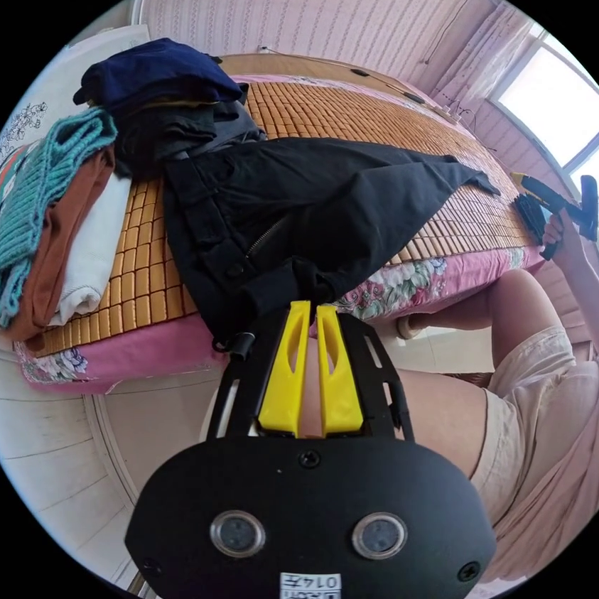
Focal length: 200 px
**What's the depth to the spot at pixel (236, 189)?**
The spot at pixel (236, 189) sits about 27.3 cm away.

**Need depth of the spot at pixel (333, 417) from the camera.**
It's 6.2 cm away.

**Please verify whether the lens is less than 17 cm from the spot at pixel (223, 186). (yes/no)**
no

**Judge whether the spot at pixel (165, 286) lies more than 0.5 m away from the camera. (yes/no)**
no

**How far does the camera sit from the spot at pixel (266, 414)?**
6.3 cm, roughly.

